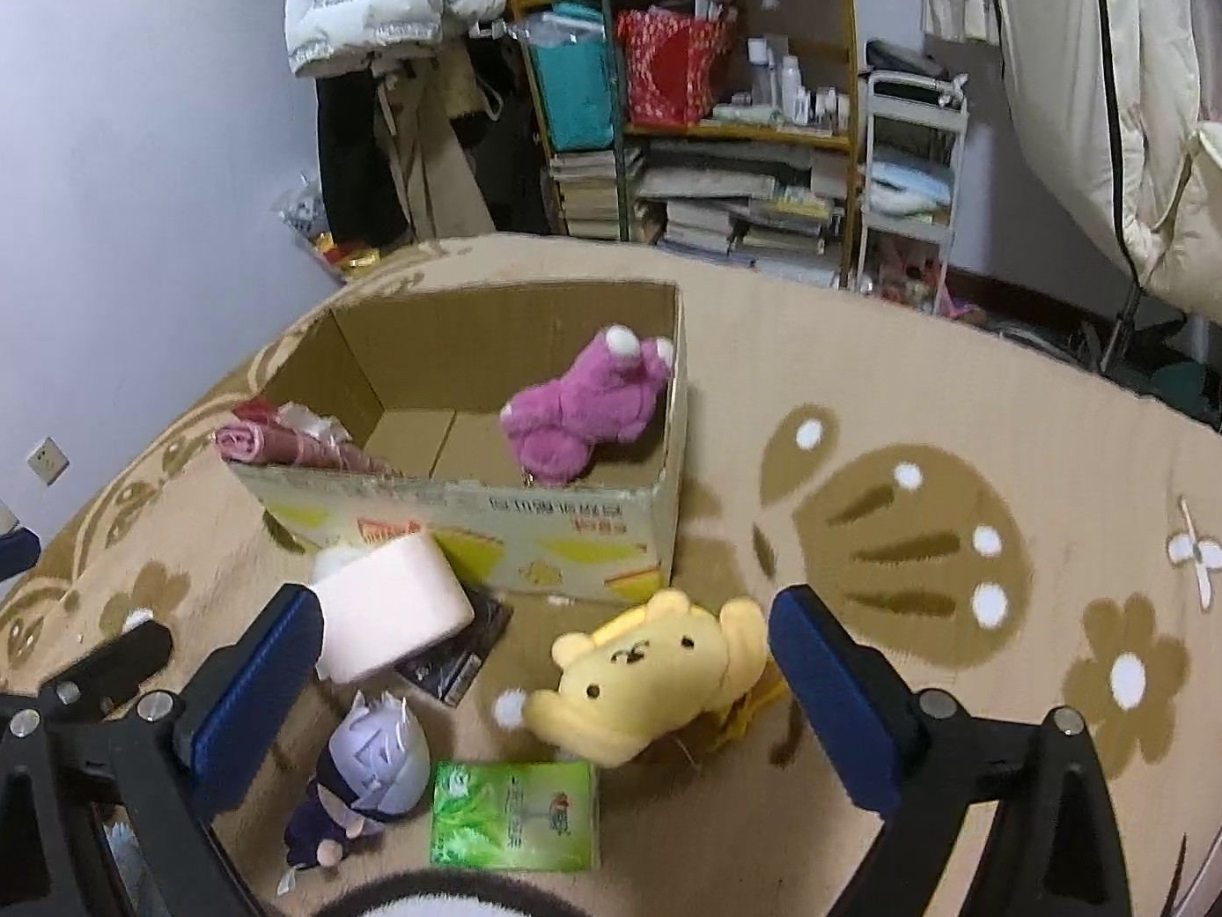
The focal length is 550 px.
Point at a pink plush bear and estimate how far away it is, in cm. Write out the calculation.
Position in the image: (604, 400)
Opposite edges: (570, 368), (623, 441)
Size in the image = √((623 - 570)² + (441 - 368)²) = 90 px
Physical size ≈ 5.1 cm
Depth = focal length · physical size / size in the image = 550 · 5.1 / 90 = 31.2 cm
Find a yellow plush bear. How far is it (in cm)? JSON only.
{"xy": [668, 662], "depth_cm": 22.0}
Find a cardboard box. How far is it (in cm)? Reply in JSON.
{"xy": [418, 376], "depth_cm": 39.1}
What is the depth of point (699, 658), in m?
0.221
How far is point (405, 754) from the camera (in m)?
0.204
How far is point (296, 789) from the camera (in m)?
0.230
